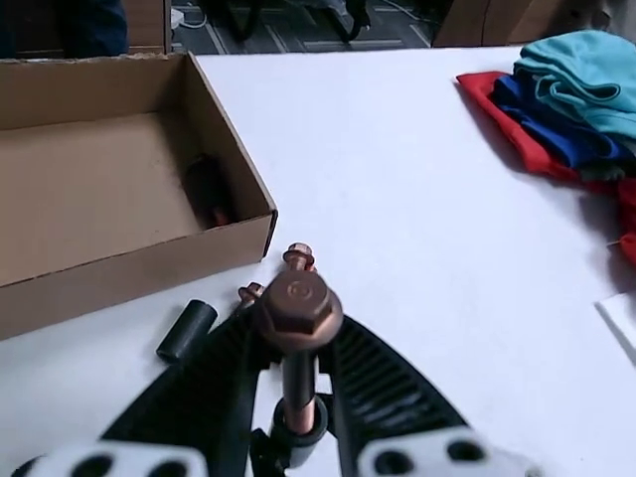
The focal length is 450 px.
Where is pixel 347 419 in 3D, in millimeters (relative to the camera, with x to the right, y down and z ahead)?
(6, 36, 88)

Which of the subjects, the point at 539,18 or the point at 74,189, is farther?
the point at 539,18

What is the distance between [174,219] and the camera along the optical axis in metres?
0.29

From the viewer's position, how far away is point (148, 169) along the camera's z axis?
30.9 cm

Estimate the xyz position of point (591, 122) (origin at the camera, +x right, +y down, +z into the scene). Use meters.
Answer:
(0.232, -0.097, 0.381)

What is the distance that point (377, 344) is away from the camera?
110mm

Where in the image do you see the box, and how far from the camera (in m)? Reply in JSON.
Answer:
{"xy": [110, 269], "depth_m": 0.222}

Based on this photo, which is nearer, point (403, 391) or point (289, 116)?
point (403, 391)

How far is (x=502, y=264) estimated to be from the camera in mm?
340

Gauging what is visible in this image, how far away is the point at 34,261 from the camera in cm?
25.3

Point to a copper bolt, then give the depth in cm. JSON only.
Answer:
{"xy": [296, 303], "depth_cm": 11.0}

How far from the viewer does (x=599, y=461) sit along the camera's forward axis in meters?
0.27

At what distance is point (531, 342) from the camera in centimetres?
30.6

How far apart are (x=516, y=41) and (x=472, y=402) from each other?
1779 mm

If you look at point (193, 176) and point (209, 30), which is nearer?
point (193, 176)

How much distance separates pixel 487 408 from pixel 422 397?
8.18 inches

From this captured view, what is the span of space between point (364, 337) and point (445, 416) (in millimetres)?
30

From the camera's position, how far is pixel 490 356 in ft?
0.96

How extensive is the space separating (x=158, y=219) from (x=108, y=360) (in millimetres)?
93
